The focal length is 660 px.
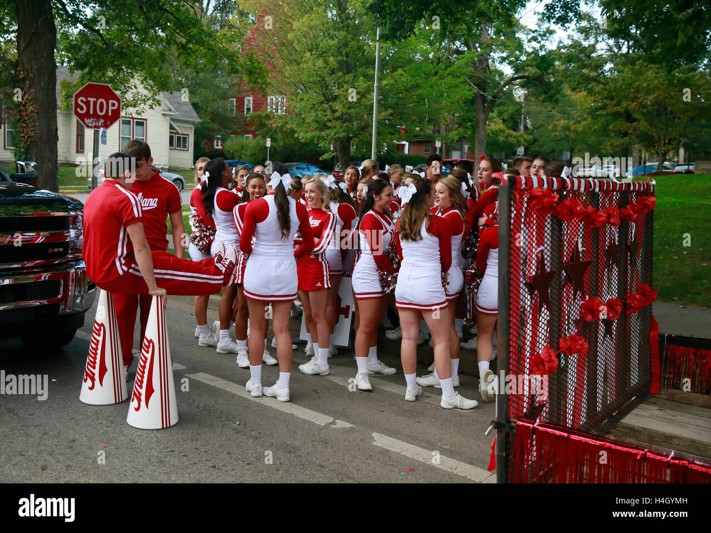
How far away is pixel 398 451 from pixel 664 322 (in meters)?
4.81

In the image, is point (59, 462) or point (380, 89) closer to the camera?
point (59, 462)

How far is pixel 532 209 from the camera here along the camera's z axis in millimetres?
3768

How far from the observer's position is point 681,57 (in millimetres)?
9322

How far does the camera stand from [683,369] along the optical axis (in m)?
5.98

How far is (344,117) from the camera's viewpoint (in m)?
29.3

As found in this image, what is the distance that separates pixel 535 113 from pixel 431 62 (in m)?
25.4

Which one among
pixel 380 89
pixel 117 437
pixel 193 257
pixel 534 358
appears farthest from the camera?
pixel 380 89

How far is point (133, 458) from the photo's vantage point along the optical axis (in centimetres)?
430

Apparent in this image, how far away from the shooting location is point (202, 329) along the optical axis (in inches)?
288

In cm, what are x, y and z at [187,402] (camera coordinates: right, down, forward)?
(-139, 113, 544)

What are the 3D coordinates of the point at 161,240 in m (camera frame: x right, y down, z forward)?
(-1.83, -0.25, 6.22)

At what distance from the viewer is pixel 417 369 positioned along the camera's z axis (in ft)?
22.4

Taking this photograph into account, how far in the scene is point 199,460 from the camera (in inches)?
169

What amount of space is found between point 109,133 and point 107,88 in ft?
98.9

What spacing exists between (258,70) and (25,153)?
7.06 meters

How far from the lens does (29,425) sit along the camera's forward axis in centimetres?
482

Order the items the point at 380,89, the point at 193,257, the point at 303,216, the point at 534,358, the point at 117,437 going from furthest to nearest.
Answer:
the point at 380,89 → the point at 193,257 → the point at 303,216 → the point at 117,437 → the point at 534,358

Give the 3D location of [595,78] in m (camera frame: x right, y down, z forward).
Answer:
(11.03, -8.61, 30.23)

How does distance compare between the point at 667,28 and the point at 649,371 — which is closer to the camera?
the point at 649,371

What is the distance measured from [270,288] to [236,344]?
1757 mm

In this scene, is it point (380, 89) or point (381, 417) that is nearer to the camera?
point (381, 417)

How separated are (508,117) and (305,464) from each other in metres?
40.0
